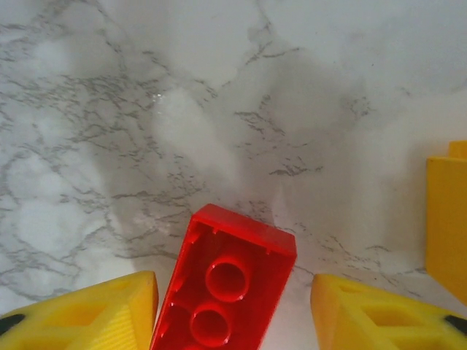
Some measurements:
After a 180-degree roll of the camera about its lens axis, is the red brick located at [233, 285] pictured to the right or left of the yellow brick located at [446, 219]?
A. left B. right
B
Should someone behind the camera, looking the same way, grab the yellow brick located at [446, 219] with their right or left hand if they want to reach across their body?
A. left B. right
A
